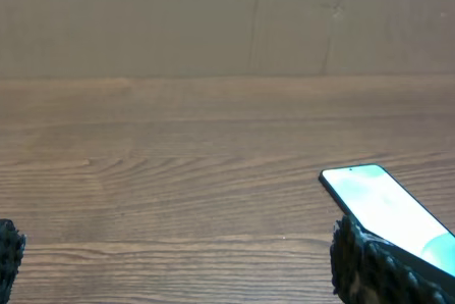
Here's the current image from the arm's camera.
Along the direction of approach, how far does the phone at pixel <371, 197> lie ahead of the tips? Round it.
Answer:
Approximately 20 cm.
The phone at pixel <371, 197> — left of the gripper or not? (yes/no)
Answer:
no
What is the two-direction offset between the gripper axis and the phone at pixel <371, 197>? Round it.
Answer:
19 cm right and 14 cm down.
